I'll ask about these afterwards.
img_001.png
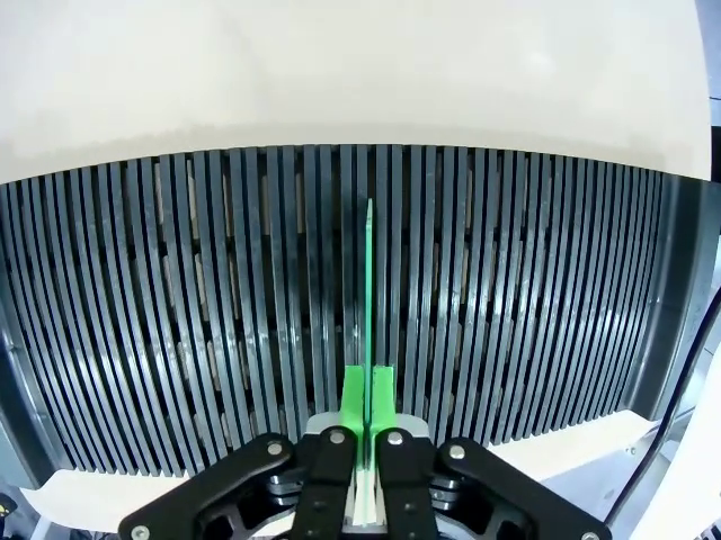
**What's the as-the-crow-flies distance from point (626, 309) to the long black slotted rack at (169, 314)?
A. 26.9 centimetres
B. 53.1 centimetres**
A

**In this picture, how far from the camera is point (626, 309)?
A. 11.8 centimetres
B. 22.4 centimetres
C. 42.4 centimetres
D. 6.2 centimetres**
B

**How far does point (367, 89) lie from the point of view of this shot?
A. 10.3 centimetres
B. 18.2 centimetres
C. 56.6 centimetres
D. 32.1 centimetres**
B

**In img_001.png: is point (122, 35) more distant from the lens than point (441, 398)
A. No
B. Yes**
A

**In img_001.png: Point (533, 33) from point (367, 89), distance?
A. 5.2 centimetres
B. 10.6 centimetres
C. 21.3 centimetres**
B

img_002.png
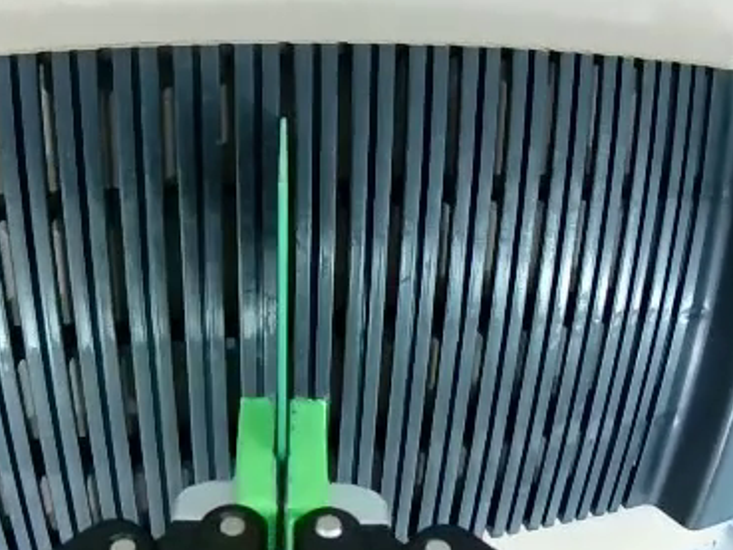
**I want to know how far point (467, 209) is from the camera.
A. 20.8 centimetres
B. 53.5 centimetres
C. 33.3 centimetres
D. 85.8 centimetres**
A

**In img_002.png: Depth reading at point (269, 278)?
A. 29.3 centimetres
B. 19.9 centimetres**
B

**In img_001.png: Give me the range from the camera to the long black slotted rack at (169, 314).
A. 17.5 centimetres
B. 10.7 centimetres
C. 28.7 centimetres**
A

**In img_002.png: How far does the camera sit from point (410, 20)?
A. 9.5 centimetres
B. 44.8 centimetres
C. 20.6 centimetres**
C

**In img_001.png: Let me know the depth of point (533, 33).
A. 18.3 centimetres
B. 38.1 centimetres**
A

